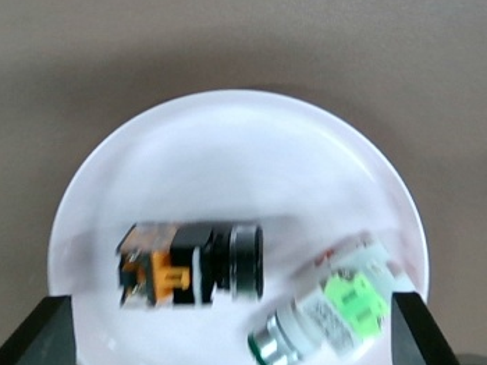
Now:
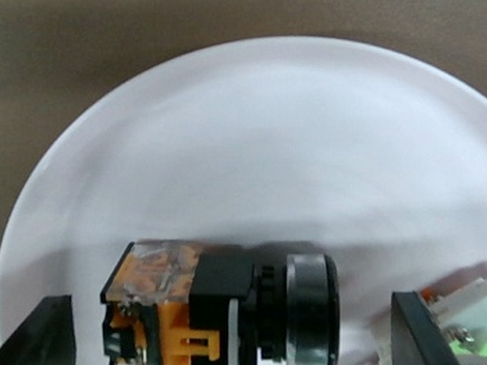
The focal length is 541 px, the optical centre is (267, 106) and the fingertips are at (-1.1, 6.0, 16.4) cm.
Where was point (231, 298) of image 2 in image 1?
[195, 248]
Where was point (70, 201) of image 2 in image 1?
[95, 197]
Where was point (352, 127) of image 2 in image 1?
[275, 145]
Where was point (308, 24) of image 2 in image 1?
[248, 78]
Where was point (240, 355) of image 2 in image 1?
[201, 285]
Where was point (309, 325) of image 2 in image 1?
[243, 268]
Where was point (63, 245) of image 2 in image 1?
[91, 227]
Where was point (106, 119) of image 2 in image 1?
[117, 144]
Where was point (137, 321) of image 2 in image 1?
[138, 266]
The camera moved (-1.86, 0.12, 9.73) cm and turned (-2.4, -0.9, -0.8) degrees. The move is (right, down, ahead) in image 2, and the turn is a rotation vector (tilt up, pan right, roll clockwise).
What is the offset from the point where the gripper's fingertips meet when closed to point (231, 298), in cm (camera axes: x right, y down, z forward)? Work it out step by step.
In image 1: (195, 248)
Lens distortion: small
Corrected for the turn = (195, 248) rotated by (2.4, 0.9, 0.8) degrees = (203, 223)
Shift in y = 223 - 298 = -75 px
Pixels from centre = 223 - 106 = 117 px
Depth = (focal length × move down - pixels from centre × move ahead) / shift = (541 × 0.12 - 117 × 9.73) / (-75) = (64.92 - 1138.41) / (-75) = -1073.49 / (-75) = 14.3 cm
Right of the camera = (x - centre x) × depth / focal length = (231 - 267) × 14.3 / 541 = -1.0 cm
Down from the camera = (y - centre y) × depth / focal length = (298 - 106) × 14.3 / 541 = 5.1 cm
Offset = (right, down, depth) - fingertips = (-1.0, 5.1, 14.3) - (-1.1, 6.0, 16.4) = (0.1, -0.9, -2.1) cm
Is that point where the fingertips would close? maybe
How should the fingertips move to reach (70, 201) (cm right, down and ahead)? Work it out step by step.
In image 1: (95, 197)
Lens distortion: small
Corrected for the turn = (95, 197) rotated by (2.4, 0.9, 0.8) degrees = (104, 171)
Shift in x = 104 - 70 = 34 px
Pixels from centre = 104 - 267 = -163 px
Depth = (focal length × move right - pixels from centre × move ahead) / shift = (541 × (-1.86) - (-163) × 9.73) / 34 = (-1006.26 - (-1585.99)) / 34 = 579.73 / 34 = 17.1 cm
Right of the camera = (x - centre x) × depth / focal length = (70 - 267) × 17.1 / 541 = -6.2 cm
Down from the camera = (y - centre y) × depth / focal length = (201 - 106) × 17.1 / 541 = 3.0 cm
Offset = (right, down, depth) - fingertips = (-6.2, 3.0, 17.1) - (-1.1, 6.0, 16.4) = (-5.1, -3.0, 0.7) cm
Is that point where the fingertips would close? no
